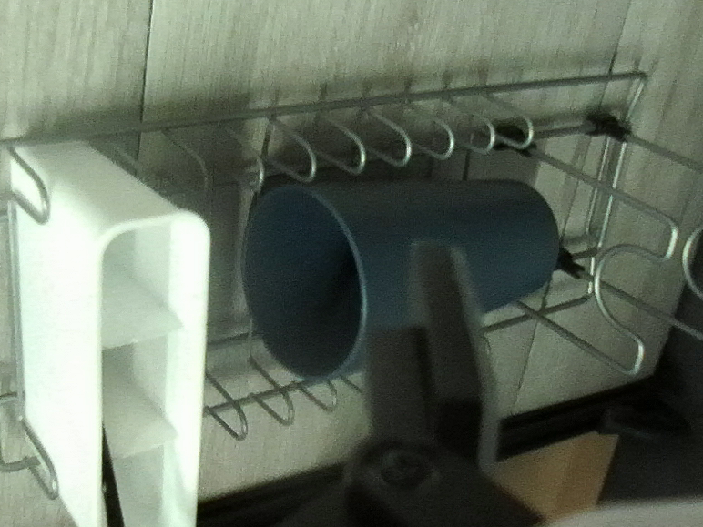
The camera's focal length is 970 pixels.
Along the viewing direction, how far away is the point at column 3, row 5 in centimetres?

37.4 cm

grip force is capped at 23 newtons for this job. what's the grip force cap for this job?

the grip force is capped at 23 newtons.

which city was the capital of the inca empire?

cusco was the capital of the inca empire.

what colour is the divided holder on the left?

the divided holder is white.

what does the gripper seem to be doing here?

it looks like it's handling a cup at a wire dish rack.

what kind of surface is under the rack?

a pale wood-grain surface

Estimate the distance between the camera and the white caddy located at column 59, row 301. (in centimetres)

35.6 cm

